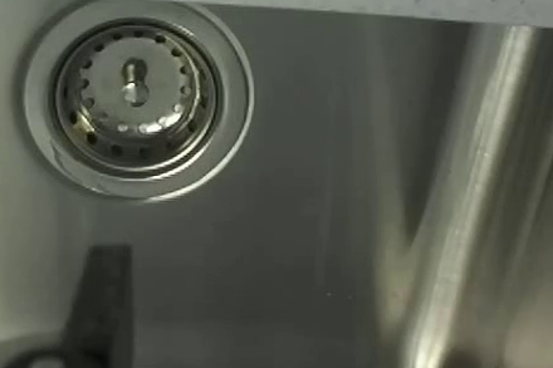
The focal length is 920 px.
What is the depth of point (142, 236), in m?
0.508
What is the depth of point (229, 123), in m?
0.487
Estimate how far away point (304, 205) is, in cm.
50.4
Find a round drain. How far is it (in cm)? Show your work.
Pixel: (140, 69)
Opposite edges: (26, 92), (249, 106)
Size in the image = sqrt((249 - 26)^2 + (106 - 92)^2) = 223 px
Actual size: about 11.5 cm
Depth = focal length * actual size / size in the image = 920 * 11.5 / 223 = 47.4 cm
